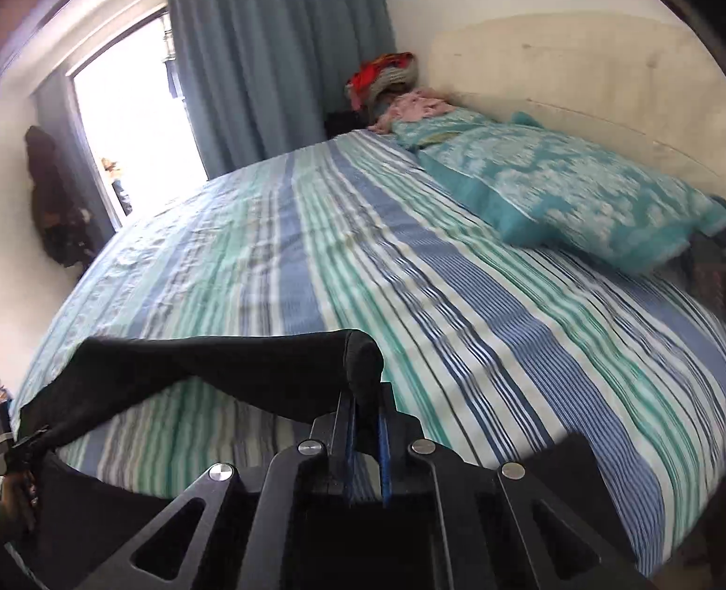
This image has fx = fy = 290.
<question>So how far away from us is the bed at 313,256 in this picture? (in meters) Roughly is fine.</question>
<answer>0.48m or so.</answer>
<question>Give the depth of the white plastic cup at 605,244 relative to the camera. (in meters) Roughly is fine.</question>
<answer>I don't see the white plastic cup anywhere in the frame.</answer>
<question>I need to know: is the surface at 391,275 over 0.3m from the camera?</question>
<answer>yes</answer>
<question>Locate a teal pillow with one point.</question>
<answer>562,190</answer>
